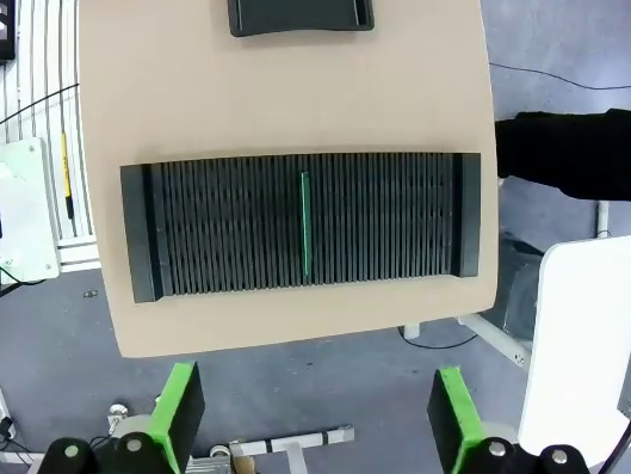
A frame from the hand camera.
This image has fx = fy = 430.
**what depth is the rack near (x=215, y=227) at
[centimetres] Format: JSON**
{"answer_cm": 54.6}

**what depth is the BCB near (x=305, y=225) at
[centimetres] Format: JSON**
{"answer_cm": 56.5}

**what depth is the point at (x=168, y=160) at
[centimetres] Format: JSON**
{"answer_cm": 54.3}

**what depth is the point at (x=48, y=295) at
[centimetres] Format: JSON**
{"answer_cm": 137.8}

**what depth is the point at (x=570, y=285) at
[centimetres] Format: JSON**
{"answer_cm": 69.3}

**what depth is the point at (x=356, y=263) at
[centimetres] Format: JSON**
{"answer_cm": 58.5}

